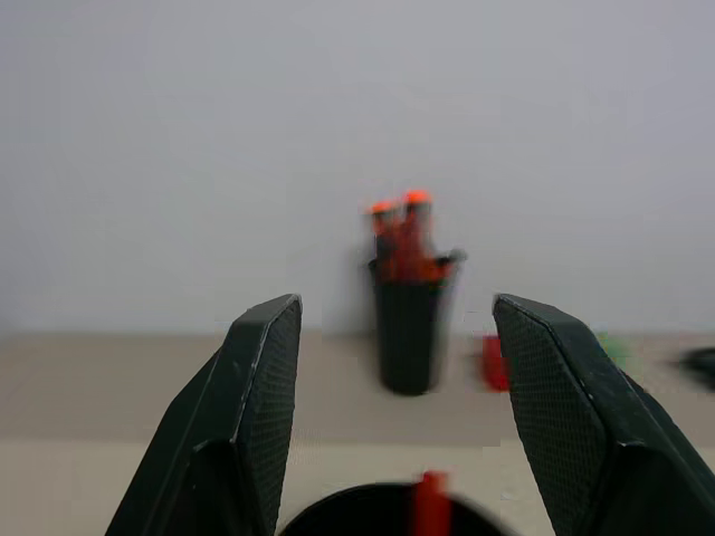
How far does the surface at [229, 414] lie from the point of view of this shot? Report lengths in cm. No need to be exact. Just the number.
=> 6
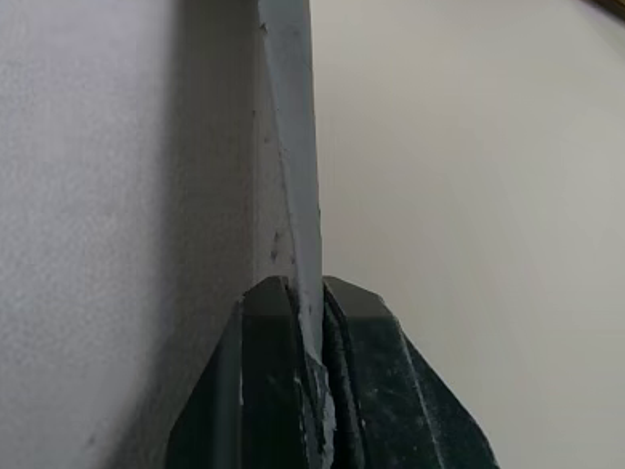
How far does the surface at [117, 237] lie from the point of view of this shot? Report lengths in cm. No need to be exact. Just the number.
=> 10
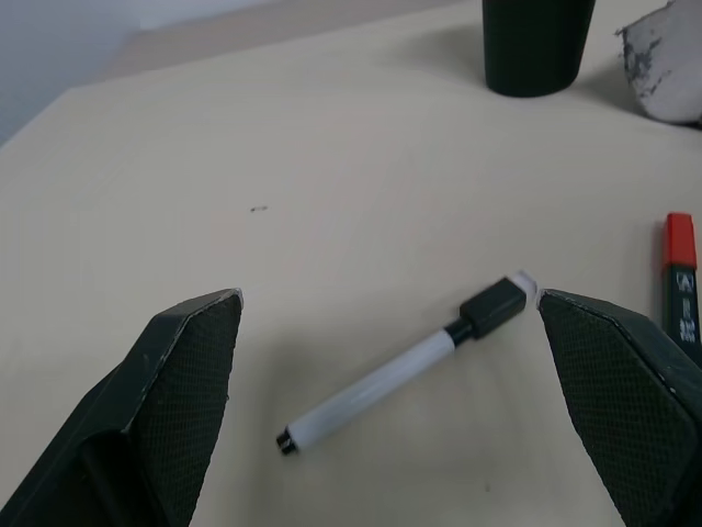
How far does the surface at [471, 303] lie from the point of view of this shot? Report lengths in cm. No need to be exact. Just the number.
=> 16
